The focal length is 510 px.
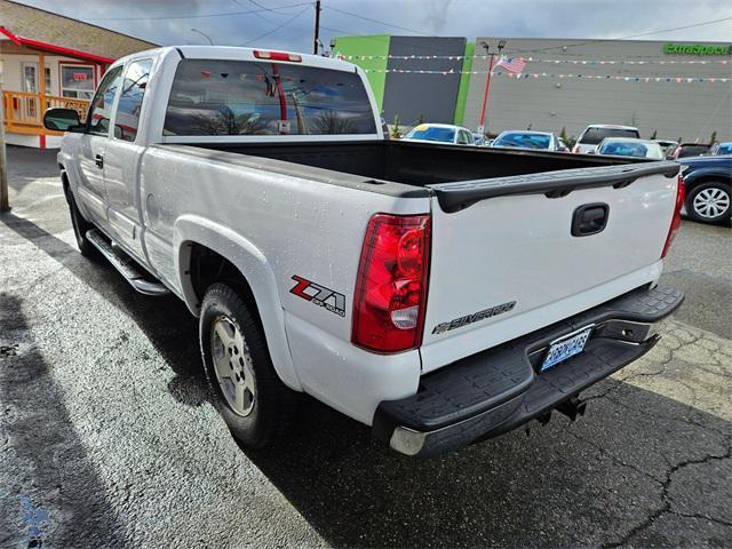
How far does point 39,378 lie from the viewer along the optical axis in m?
3.17

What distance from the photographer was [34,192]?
9.18 meters

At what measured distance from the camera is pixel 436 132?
1410cm

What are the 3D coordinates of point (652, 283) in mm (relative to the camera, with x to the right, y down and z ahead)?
(1610, 48, 2867)

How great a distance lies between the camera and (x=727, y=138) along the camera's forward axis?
36.9 meters

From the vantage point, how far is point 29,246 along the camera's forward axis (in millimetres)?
5918

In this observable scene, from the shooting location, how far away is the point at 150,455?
2535 mm

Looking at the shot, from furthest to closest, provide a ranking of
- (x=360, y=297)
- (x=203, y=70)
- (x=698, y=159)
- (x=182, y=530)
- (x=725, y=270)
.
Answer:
(x=698, y=159)
(x=725, y=270)
(x=203, y=70)
(x=182, y=530)
(x=360, y=297)

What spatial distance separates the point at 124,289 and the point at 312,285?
3.59 metres

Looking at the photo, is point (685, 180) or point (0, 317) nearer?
point (0, 317)

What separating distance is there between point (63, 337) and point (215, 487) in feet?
6.92

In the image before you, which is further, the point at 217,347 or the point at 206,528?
the point at 217,347

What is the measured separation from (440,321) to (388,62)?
154 ft

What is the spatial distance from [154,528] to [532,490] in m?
1.70

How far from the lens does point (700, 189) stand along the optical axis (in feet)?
32.2

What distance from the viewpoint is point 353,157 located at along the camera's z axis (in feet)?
13.7

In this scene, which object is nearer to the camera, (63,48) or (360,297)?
(360,297)

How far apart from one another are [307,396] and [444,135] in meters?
12.6

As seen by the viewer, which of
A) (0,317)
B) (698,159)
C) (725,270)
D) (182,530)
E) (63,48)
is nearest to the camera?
(182,530)

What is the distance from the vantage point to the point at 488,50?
128 feet

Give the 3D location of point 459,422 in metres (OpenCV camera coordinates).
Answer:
(0.31, 0.50, 1.71)

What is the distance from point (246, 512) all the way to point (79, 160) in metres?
3.93

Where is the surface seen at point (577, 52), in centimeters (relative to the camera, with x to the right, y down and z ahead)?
(1568, -1653, 3791)
